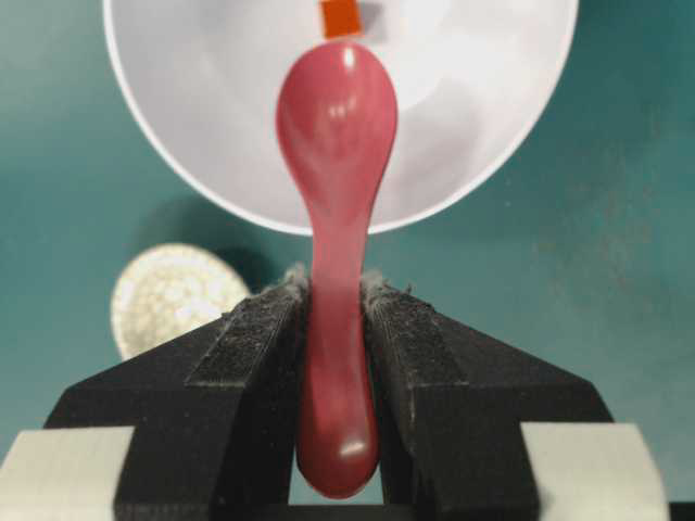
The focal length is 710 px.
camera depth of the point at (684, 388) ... 0.30 meters.
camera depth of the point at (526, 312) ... 0.30 meters.
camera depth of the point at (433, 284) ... 0.30 meters.
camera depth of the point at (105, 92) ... 0.31 meters.
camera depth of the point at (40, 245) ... 0.33 meters.
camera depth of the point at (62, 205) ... 0.32 meters.
